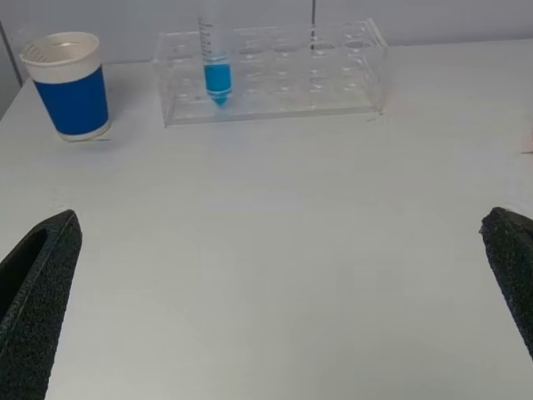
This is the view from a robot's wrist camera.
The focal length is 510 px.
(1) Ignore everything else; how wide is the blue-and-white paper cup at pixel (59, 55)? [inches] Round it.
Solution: 3
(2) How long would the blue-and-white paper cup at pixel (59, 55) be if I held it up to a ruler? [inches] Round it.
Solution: 5
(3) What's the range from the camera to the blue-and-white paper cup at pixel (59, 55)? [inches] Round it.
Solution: 21
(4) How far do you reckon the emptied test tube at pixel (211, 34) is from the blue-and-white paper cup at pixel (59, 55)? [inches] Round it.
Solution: 6
